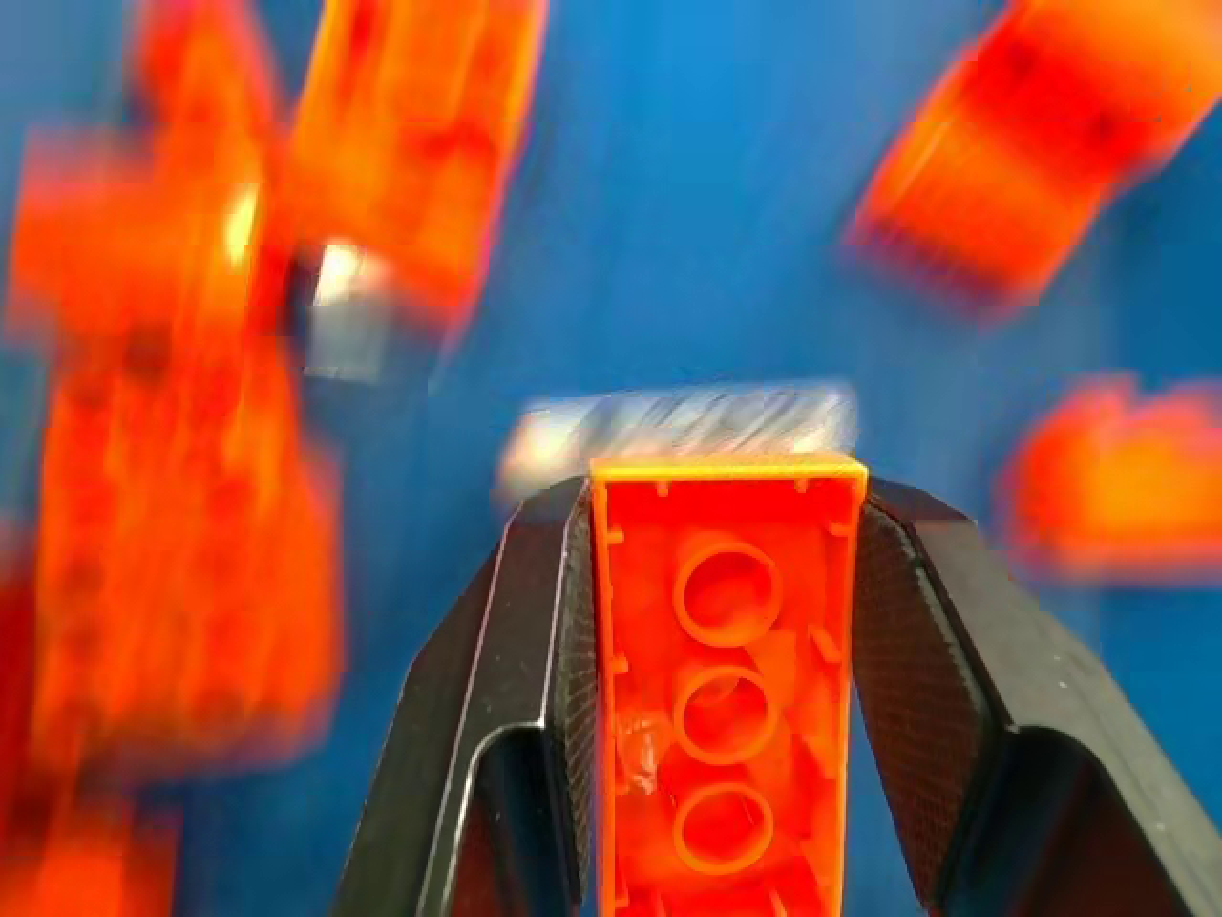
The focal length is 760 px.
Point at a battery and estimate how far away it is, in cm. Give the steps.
Location: (678, 419)
Opposite edges: (501, 458), (854, 401)
Size in pixels = √((854 - 501)² + (458 - 401)²) = 358 px
Physical size ≈ 5.8 cm
Distance from the camera = focal length · physical size / size in pixels = 760 · 5.8 / 358 = 12.3 cm
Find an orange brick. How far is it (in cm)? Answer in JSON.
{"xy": [726, 705], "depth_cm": 9.2}
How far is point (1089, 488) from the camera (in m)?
0.124
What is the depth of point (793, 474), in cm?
8.9
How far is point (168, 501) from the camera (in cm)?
10.2
